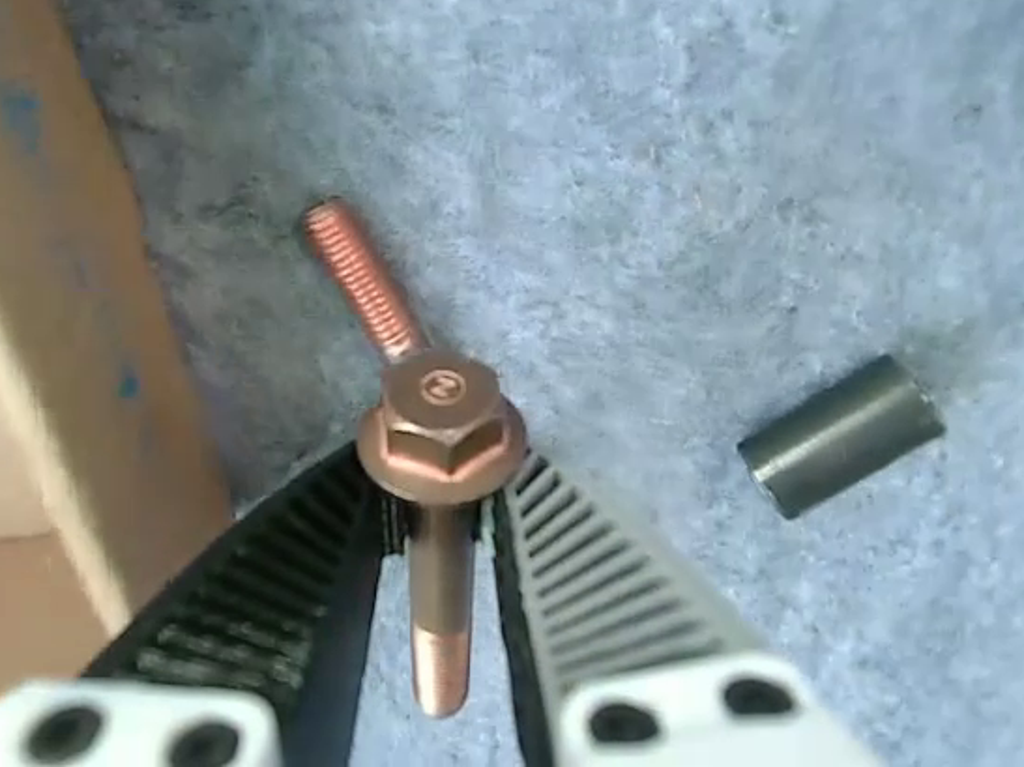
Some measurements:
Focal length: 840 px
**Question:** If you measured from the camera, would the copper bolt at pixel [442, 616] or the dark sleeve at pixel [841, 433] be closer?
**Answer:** That's the copper bolt.

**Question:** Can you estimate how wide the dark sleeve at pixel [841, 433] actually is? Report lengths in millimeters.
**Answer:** Roughly 17 millimeters.

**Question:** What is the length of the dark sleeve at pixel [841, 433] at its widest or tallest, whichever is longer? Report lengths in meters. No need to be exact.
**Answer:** Around 0.03 meters long.

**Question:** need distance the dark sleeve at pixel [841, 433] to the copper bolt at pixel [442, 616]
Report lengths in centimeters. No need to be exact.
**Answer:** Just about 8 centimeters.

